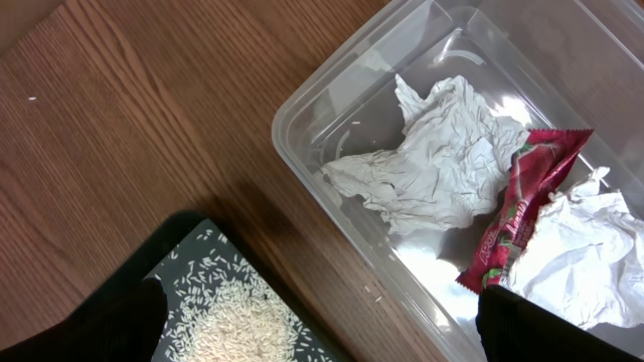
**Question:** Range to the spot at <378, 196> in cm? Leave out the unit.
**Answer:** 25

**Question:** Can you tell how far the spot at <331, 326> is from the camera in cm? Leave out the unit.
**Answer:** 28

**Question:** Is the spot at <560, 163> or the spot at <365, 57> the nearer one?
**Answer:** spot at <560, 163>

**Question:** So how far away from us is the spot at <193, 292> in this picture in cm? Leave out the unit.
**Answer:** 27

